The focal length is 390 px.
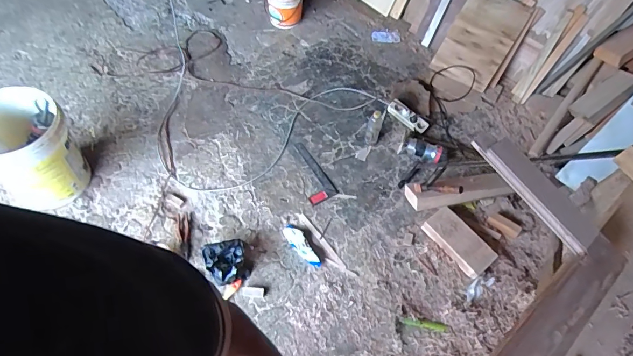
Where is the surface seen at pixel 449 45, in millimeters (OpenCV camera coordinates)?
(665, -660, 1933)

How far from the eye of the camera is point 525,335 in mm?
616

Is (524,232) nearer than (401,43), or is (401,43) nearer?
(524,232)

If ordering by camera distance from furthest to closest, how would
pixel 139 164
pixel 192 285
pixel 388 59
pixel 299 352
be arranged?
pixel 388 59
pixel 139 164
pixel 299 352
pixel 192 285

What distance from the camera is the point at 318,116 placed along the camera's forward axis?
5.867ft

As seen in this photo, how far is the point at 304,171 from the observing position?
5.360 ft

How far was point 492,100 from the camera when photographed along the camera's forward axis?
189.8cm

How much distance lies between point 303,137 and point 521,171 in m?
1.046

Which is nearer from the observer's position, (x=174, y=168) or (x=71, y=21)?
(x=174, y=168)

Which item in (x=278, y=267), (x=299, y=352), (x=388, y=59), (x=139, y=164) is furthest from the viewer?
(x=388, y=59)

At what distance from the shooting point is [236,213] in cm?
150.8

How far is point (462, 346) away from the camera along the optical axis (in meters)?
1.238

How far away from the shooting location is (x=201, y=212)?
1.513m

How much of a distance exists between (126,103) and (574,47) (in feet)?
6.734

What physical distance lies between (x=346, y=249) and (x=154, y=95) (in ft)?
3.653

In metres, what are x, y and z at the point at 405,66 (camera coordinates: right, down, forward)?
(0.473, -0.596, 2.067)

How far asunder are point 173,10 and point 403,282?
1.773 m

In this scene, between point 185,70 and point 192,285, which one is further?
point 185,70

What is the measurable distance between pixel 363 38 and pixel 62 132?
58.40 inches

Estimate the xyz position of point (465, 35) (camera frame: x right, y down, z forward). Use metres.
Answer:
(0.728, -0.694, 1.887)

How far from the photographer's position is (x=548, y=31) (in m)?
1.799

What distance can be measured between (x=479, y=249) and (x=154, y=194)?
4.157 feet

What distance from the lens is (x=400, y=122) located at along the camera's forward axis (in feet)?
5.808
